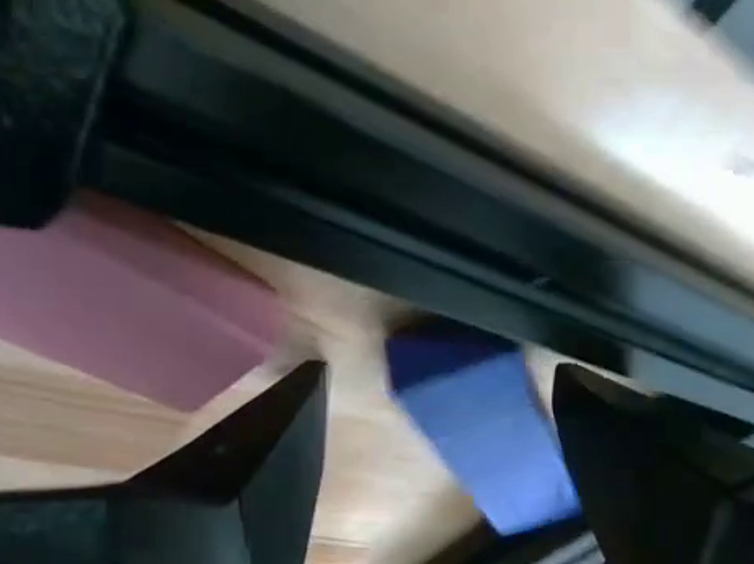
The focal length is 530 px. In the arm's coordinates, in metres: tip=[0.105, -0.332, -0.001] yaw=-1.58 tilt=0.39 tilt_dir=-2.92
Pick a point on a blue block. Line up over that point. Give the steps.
Blue block: at (462, 380)
Where the gripper would land: (456, 383)
Offset right in the image ~ -0.001 m
Offset up in the image ~ 0.015 m
Image right, in the arm's axes = (cos(yaw), sin(yaw)) = (cos(-1.58), sin(-1.58)) = (-0.009, -1.000)
Image up, in the arm's axes = (-sin(yaw), cos(yaw)) = (1.000, -0.009)
Move = offset right * image right + offset up * image up = -0.001 * (-0.009, -1.000) + 0.015 * (1.000, -0.009) = (0.015, 0.001) m
Goal = tip + move = (0.105, -0.332) + (0.015, 0.001) = (0.120, -0.331) m
Length of the move = sqrt(0.015**2 + 0.001**2) = 0.015 m
Lined up already (within 0.02 m)? 0.015 < 0.02, so yes
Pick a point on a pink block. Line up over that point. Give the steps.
Pink block: at (103, 292)
Where the gripper would land: (456, 383)
Offset right in the image ~ -0.053 m
Offset up in the image ~ 0.039 m
Image right, in the arm's axes = (cos(yaw), sin(yaw)) = (cos(-1.58), sin(-1.58)) = (-0.009, -1.000)
Image up, in the arm's axes = (-sin(yaw), cos(yaw)) = (1.000, -0.009)
Move = offset right * image right + offset up * image up = -0.053 * (-0.009, -1.000) + 0.039 * (1.000, -0.009) = (0.039, 0.053) m
Goal = tip + move = (0.105, -0.332) + (0.039, 0.053) = (0.144, -0.279) m
Length of the move = sqrt(0.039**2 + 0.053**2) = 0.066 m
Lined up already (within 0.02 m)? 0.066 >= 0.02, so no
